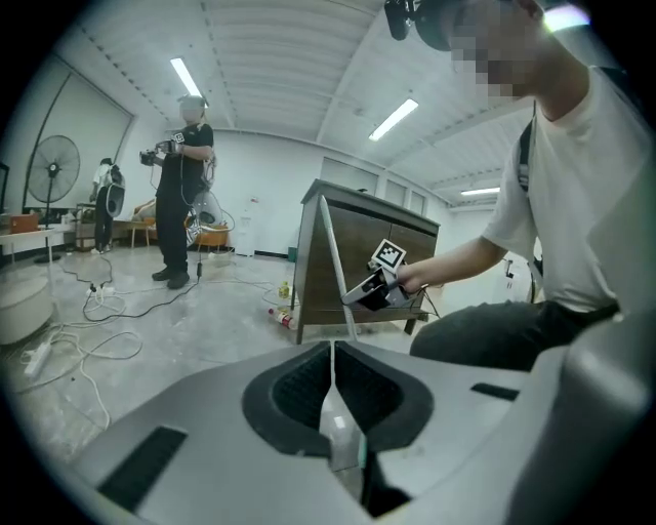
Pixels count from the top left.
1. What's the camera's distance to the point at (280, 224)? Report lengths in cm. Number only.
331
2. What's the camera's distance to the point at (373, 171)? Report lengths in cm. Number only.
379
3. What's the camera's distance to the point at (372, 125)? Report lengths in cm. Number only.
240
4. What's the camera's distance to the point at (363, 225)? Report lengths in cm. Number only.
70
